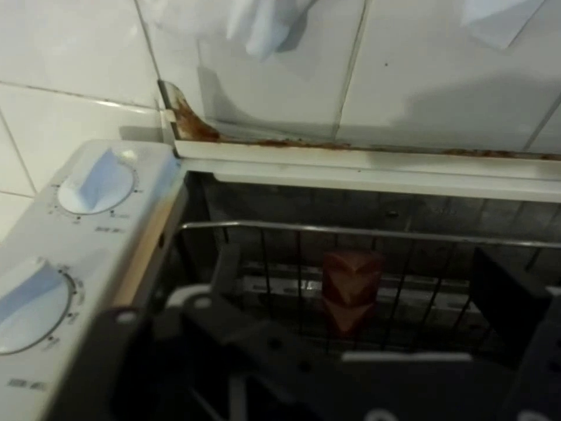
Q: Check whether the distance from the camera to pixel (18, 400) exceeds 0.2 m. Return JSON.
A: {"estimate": false}
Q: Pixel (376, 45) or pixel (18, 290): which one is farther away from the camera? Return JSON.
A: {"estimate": "pixel (376, 45)"}
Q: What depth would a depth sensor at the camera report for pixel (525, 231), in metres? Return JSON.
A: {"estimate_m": 0.268}
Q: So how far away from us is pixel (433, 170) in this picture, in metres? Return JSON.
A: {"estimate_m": 0.235}
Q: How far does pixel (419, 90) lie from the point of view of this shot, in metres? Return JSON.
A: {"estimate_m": 0.232}
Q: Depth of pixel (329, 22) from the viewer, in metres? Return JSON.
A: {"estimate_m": 0.212}
